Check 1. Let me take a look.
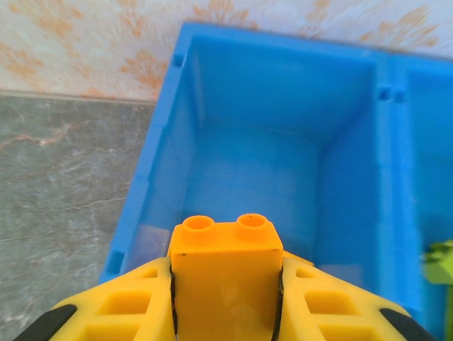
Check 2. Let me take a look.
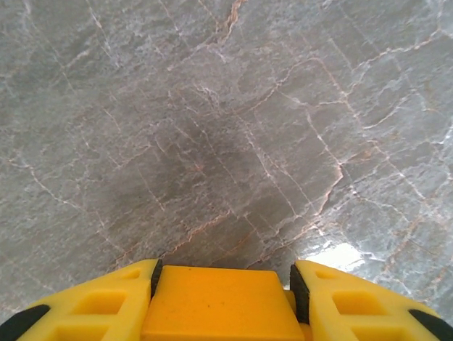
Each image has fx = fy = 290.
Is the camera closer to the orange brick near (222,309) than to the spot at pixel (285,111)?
yep

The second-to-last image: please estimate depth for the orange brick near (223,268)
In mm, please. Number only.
78

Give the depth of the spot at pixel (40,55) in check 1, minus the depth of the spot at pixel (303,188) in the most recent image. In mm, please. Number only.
175

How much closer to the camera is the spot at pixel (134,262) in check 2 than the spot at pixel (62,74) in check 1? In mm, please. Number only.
202

